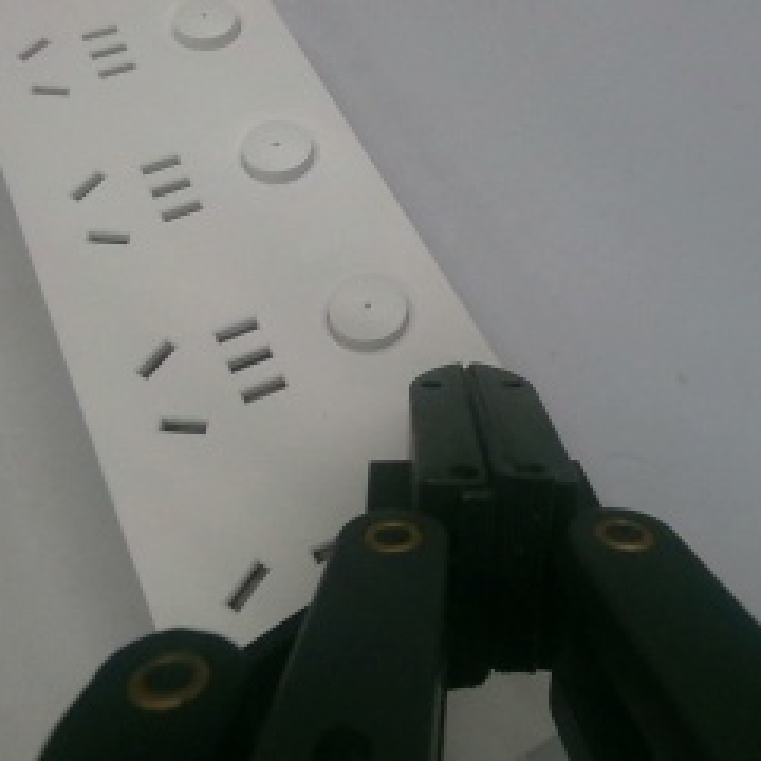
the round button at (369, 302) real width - 0.5 in.
